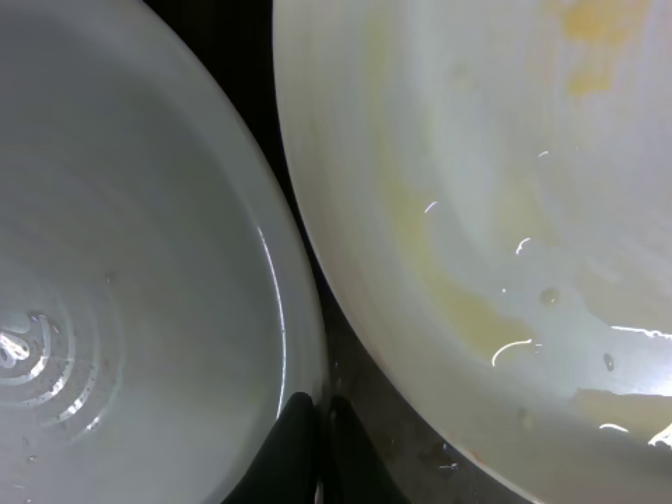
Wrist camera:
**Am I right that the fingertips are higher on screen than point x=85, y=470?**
Yes.

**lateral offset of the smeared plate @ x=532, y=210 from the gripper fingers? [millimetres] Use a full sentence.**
Laterally, the smeared plate @ x=532, y=210 lies away from the gripper tips by 43mm right.

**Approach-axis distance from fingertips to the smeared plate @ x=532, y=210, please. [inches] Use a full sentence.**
Moving straight along its axis, the tool tip reaches the level of the smeared plate @ x=532, y=210 after 0.5in.

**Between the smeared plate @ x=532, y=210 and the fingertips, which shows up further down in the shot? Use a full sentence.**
The fingertips are further down in the shot.

